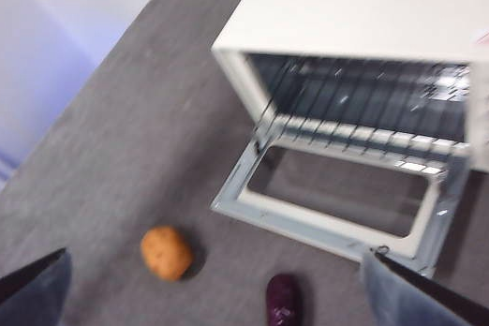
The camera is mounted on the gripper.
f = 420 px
Is the width of the potato shorter than 20 cm? Yes or no?
Answer:
yes
Can you tell me if the eggplant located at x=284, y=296 is right or left of the potato in this shot?
Answer:
right
